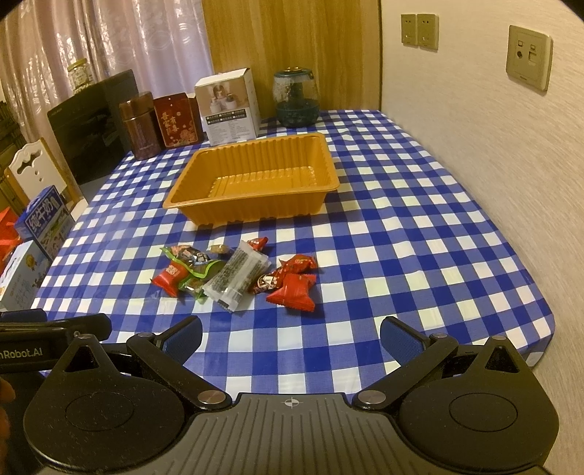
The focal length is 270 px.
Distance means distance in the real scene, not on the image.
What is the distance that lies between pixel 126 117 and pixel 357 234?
0.70 metres

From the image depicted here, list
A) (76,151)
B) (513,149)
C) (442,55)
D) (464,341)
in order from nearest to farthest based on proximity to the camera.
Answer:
(464,341) < (513,149) < (442,55) < (76,151)

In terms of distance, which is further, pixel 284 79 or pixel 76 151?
pixel 76 151

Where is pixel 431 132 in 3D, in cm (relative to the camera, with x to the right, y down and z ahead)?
(32.2, -27.7, 52.7)

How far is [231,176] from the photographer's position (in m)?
0.55

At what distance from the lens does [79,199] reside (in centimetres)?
129.3

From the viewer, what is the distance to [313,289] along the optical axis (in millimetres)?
330

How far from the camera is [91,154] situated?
2.691ft

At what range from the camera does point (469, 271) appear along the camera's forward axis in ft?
1.03

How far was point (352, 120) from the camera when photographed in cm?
71.2

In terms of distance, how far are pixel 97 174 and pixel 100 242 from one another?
682 mm

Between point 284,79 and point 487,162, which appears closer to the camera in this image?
point 487,162

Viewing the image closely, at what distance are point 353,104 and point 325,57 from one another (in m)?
0.18

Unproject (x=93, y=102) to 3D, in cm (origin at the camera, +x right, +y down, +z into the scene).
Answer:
(-71.4, -54.1, 67.5)

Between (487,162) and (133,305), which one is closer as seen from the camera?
(133,305)

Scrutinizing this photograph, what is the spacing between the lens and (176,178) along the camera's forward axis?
0.58 meters

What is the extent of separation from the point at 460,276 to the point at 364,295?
13.9cm

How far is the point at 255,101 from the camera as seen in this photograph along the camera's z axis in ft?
2.23

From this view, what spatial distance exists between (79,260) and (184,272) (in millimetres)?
276

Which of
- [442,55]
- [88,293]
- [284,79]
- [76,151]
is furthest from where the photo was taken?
[76,151]

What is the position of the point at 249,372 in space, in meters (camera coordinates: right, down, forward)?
(-0.044, 0.124, 0.262)

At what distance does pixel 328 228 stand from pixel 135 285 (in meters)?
0.31

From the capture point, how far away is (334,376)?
9.83 inches
